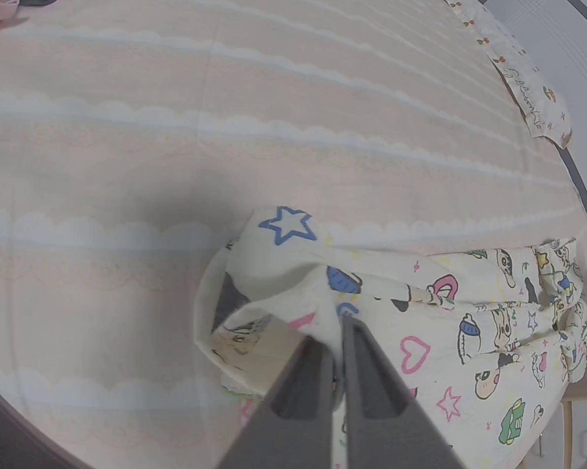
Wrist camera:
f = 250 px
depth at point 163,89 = 15 cm
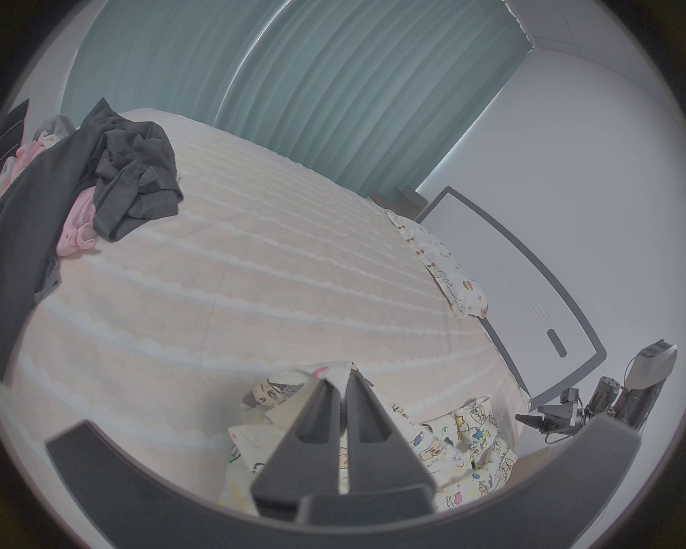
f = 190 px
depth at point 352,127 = 108 cm
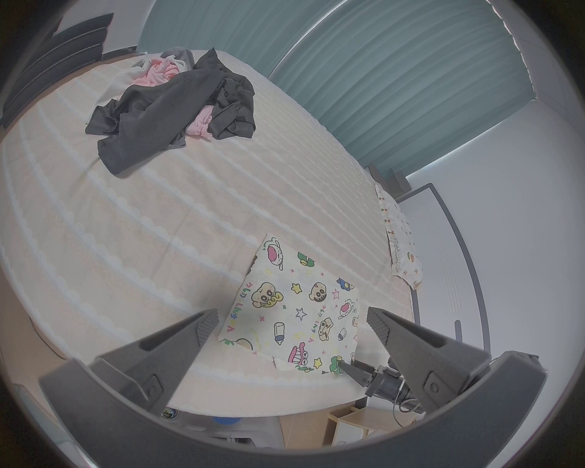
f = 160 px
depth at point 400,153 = 133 cm
